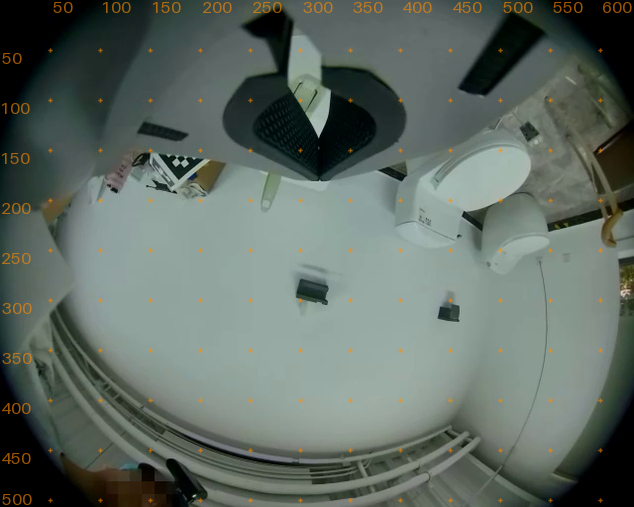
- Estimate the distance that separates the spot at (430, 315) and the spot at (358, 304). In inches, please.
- 25.0 inches
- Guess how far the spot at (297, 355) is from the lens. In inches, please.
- 29.5 inches
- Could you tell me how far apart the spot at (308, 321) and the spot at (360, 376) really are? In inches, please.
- 20.8 inches
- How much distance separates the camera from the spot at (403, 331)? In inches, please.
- 34.5 inches
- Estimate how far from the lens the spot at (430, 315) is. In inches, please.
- 36.6 inches
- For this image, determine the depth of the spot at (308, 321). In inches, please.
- 31.3 inches
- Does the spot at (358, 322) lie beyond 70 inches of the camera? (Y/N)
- N
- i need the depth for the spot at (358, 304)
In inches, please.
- 33.7 inches
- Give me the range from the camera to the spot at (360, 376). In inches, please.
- 30.8 inches
